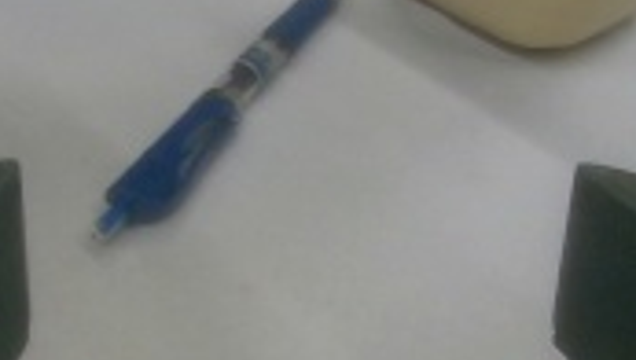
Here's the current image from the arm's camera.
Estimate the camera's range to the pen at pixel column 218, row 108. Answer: 23 centimeters.
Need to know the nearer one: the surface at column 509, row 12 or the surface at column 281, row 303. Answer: The surface at column 281, row 303.
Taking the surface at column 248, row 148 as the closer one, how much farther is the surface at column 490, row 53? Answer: 5 centimeters.
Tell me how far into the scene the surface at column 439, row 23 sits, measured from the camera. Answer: 29 centimeters.
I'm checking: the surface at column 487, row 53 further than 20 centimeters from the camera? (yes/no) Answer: Yes.
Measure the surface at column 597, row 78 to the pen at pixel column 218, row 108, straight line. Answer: 13 centimeters.
